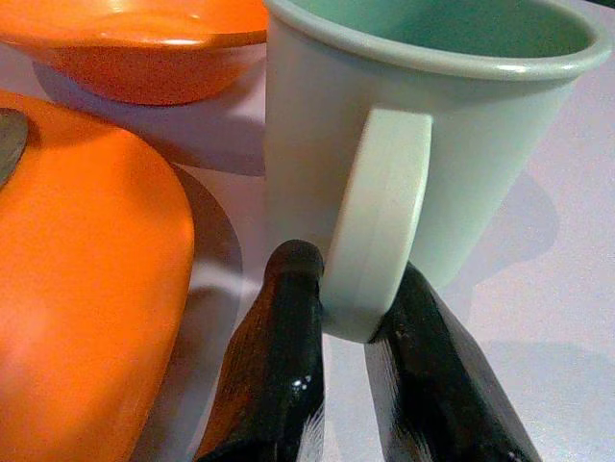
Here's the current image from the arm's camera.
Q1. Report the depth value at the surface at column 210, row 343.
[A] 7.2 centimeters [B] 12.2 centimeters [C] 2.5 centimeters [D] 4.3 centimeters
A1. B

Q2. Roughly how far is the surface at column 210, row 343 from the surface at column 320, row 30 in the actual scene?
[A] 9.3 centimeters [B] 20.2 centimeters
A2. A

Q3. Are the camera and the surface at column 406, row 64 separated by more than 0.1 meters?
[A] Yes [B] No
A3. B

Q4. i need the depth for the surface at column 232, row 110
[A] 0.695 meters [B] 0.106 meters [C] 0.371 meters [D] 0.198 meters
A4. D

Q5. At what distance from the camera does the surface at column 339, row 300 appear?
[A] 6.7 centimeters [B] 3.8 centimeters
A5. A

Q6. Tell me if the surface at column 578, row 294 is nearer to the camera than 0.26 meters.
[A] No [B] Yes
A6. B

